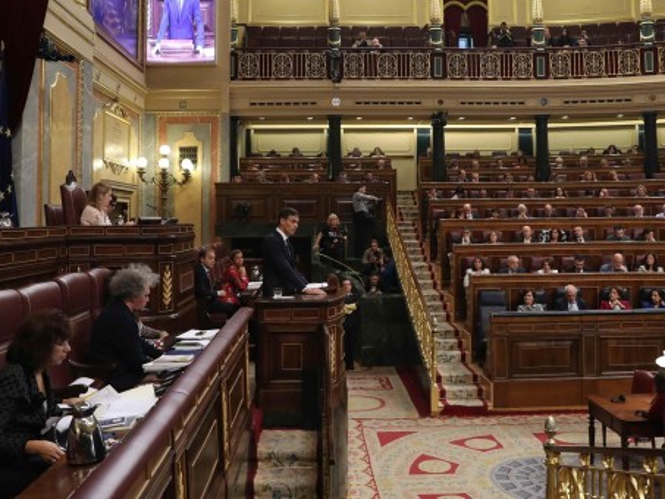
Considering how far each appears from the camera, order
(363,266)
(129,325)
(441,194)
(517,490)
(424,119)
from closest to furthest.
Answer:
(129,325)
(517,490)
(363,266)
(441,194)
(424,119)

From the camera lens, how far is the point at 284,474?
3504 millimetres

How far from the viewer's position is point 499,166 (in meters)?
14.4

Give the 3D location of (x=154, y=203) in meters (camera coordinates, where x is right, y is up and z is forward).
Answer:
(-3.20, 0.83, 12.40)

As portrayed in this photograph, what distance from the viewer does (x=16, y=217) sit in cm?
606

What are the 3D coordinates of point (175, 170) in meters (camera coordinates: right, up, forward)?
(-2.87, 1.44, 12.56)

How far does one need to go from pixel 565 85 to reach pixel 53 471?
1383 centimetres

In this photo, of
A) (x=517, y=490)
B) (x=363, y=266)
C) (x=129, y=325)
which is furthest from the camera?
(x=363, y=266)

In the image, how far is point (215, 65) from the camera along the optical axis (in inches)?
516

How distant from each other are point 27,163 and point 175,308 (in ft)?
9.65

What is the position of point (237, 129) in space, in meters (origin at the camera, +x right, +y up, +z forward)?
(-1.92, 2.41, 13.81)

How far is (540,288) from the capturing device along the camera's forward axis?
24.3 ft

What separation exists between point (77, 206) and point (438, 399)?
12.0 ft

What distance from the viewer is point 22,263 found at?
3995mm

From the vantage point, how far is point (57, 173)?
303 inches

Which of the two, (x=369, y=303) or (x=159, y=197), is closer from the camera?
(x=369, y=303)

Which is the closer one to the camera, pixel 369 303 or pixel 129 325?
pixel 129 325

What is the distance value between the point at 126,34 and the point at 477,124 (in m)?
8.16

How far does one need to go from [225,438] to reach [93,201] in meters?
3.13

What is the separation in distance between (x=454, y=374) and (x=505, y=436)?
4.04 feet

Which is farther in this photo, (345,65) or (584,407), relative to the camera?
(345,65)

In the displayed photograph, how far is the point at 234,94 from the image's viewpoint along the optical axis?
44.1 ft

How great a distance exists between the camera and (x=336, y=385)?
3963 millimetres
